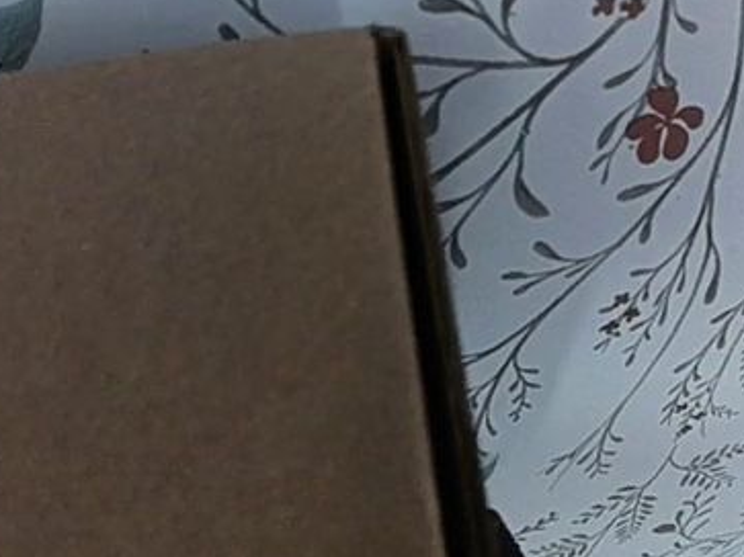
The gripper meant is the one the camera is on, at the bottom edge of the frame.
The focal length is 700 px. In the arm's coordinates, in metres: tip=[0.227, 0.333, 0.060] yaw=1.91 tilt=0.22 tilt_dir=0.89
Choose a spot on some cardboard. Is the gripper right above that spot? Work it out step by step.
Cardboard: at (101, 394)
Where the gripper would land: (372, 305)
Gap right in the picture ≈ -0.026 m
Gap up in the picture ≈ 0.053 m (measured parallel to the ground, though from here the point appears below the landing spot)
Picture right, in the arm's axes = (cos(yaw), sin(yaw)) = (cos(1.91), sin(1.91)) = (-0.333, 0.943)
Picture up, in the arm's axes = (-sin(yaw), cos(yaw)) = (-0.943, -0.333)
Move = gap right × picture right + gap up × picture up = -0.026 × (-0.333, 0.943) + 0.053 × (-0.943, -0.333) = (-0.041, -0.042) m
Target = tip + move = (0.227, 0.333) + (-0.041, -0.042) = (0.186, 0.291) m
Distance to move = √((-0.041)² + (-0.042)²) = 0.059 m
Lined up (within 0.02 m)? 0.059 ≥ 0.02, so no
